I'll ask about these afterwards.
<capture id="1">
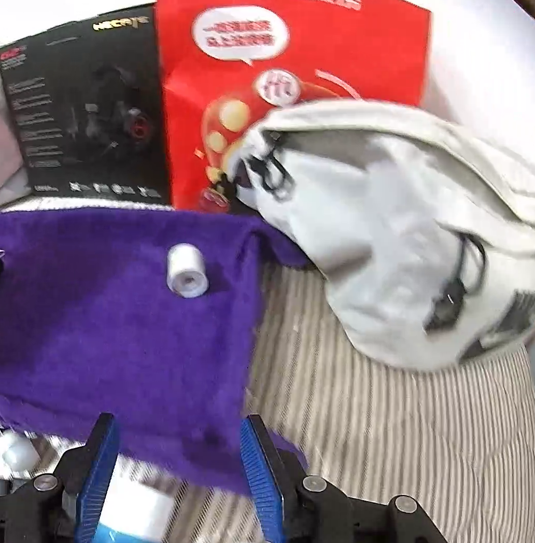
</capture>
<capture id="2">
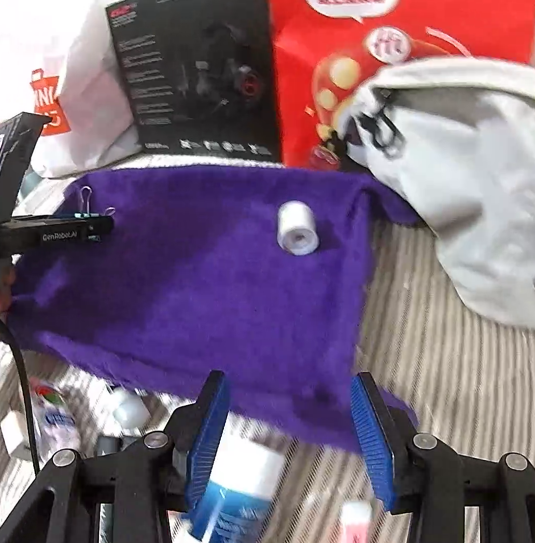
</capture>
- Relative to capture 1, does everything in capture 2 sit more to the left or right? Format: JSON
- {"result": "right"}
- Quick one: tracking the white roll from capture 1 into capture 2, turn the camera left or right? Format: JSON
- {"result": "right"}
